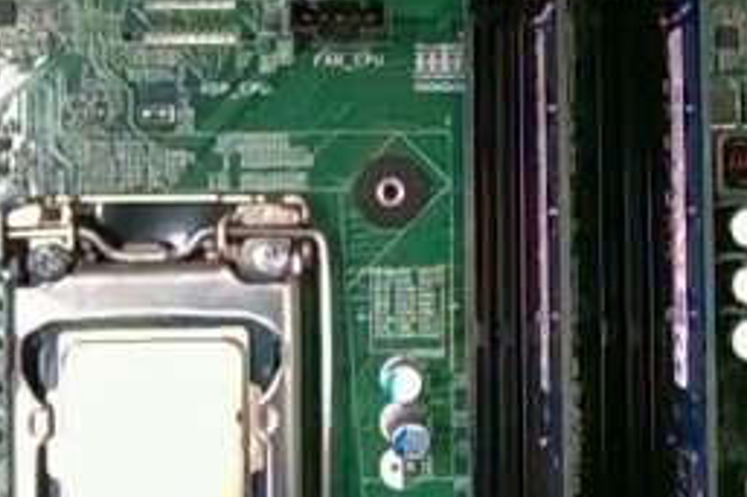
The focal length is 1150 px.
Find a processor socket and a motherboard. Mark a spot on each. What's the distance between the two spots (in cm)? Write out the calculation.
Processor socket: pixel (155, 399), depth ≈ 18.2 cm
Motherboard: pixel (135, 318), depth ≈ 18.3 cm
Offset in the image plane ≈ 1.3 cm
Depth offset = 18.3 - 18.2 = 0.1 cm
Straight-line distance = √(offset in the image plane² + depth offset²) = √(1.3² + 0.1²) = 1.3 cm
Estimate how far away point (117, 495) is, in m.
0.182
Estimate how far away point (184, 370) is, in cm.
18.3
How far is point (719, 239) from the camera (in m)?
0.184
